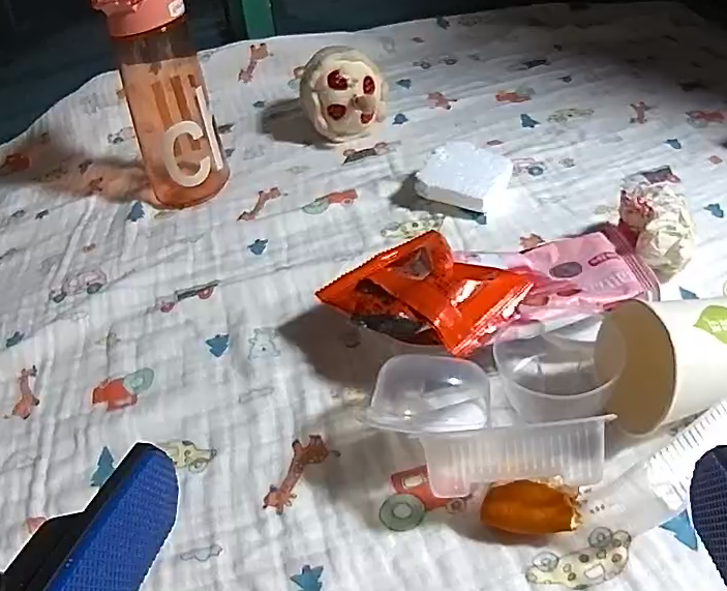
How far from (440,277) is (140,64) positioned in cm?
31.2

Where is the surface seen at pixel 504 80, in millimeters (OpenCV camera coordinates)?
(152, -237, 663)

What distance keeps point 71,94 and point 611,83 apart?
61.9 cm

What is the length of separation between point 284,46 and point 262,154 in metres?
0.189

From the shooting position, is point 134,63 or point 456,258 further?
point 134,63

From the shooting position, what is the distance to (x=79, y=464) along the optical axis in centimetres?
34.0

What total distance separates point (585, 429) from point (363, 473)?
116 mm

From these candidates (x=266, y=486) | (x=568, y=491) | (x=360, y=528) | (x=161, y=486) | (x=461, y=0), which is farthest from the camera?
(x=461, y=0)

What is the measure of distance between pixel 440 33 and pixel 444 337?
57.9cm

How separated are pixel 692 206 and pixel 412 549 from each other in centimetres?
33.7

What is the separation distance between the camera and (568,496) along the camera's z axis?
0.258m

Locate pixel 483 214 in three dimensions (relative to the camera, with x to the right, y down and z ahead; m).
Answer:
(0.089, -0.060, 0.469)

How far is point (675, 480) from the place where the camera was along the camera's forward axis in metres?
0.257

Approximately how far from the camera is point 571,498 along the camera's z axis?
259 mm

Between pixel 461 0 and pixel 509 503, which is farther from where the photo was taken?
pixel 461 0

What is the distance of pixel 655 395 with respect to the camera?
265mm

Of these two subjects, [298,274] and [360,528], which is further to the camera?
[298,274]

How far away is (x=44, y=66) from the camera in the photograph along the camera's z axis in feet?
2.140

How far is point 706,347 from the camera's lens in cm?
25.6

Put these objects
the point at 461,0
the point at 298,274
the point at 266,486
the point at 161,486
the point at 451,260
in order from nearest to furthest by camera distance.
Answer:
the point at 161,486 < the point at 266,486 < the point at 451,260 < the point at 298,274 < the point at 461,0

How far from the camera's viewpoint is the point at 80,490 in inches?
12.81

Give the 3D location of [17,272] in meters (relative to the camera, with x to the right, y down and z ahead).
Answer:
(-0.311, -0.017, 0.510)

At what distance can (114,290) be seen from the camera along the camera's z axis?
454mm
